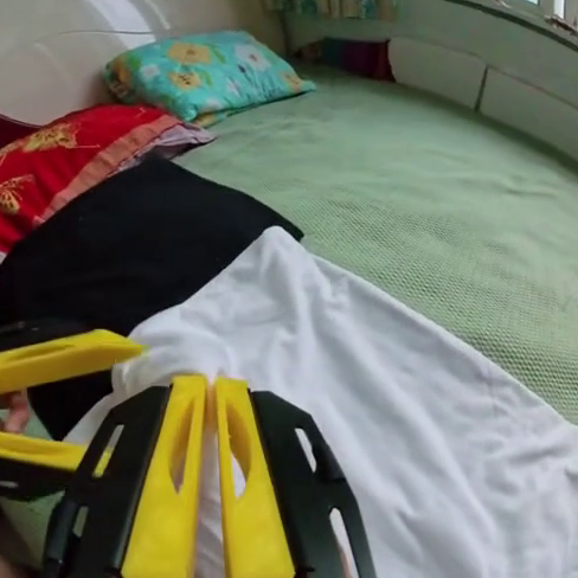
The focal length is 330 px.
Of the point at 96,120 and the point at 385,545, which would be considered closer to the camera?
the point at 385,545

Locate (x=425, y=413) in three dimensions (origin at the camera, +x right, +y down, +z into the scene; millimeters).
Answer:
(145, 118, 315)

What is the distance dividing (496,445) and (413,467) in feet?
0.333

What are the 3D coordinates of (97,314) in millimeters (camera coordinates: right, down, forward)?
(-226, 20, 354)

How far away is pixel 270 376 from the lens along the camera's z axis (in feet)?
1.070

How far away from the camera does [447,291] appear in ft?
1.447

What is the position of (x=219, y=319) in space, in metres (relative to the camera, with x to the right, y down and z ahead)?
(-0.076, 0.032, 0.362)

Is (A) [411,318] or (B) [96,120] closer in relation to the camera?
(A) [411,318]

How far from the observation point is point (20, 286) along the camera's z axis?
1.223 feet

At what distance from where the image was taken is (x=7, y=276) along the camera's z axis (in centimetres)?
38.1

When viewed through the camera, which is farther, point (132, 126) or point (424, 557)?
point (132, 126)

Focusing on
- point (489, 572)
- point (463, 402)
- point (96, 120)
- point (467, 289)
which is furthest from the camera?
point (96, 120)

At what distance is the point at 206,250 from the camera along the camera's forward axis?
0.435 m

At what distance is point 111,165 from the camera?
0.679 metres

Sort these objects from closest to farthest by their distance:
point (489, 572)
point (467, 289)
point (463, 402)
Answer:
point (489, 572) < point (463, 402) < point (467, 289)

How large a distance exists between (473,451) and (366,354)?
5.99 inches

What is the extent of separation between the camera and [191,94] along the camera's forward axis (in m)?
0.849

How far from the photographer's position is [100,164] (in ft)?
2.182

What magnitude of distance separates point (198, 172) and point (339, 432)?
0.618 meters

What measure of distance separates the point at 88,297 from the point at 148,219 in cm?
15.0

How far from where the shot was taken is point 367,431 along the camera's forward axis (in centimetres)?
29.8

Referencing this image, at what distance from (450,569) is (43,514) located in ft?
1.331

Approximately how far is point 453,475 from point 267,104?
1.135 meters
